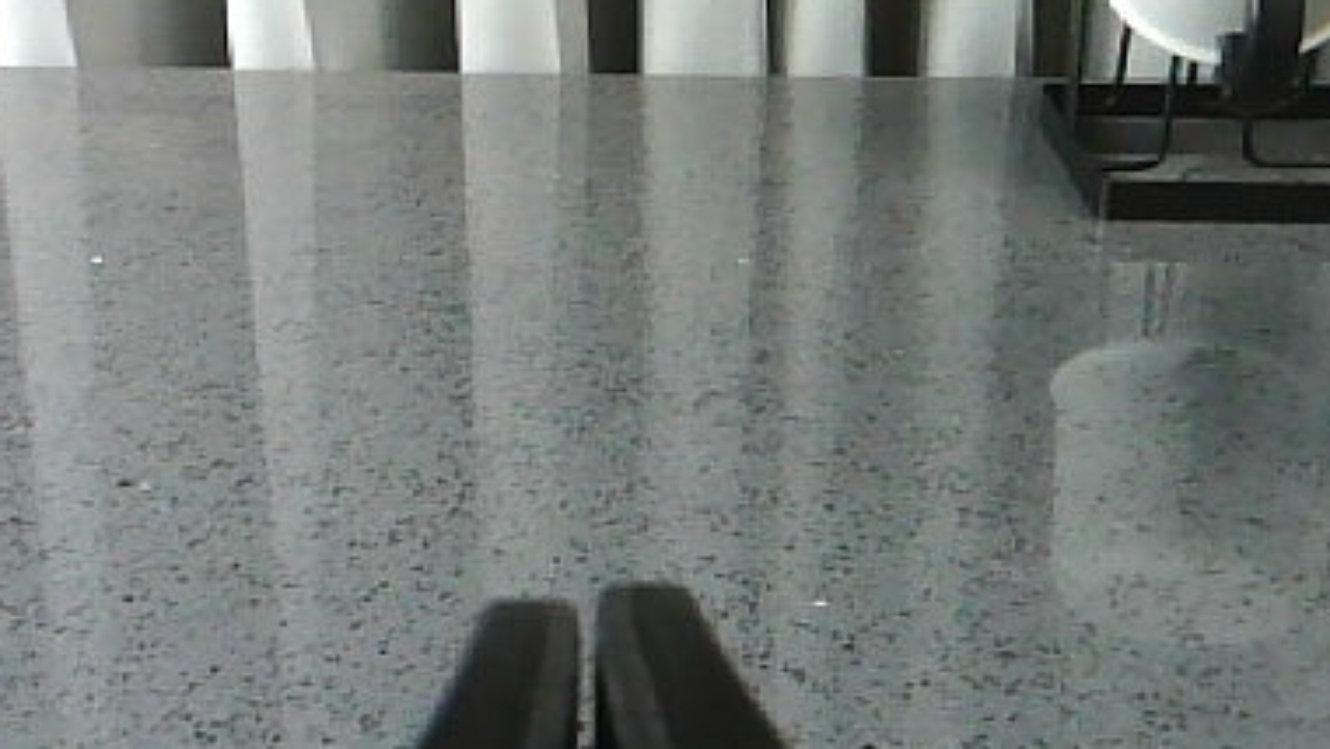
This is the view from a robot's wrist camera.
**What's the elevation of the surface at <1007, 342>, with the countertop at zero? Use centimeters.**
0.0 cm

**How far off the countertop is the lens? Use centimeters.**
19.6 cm

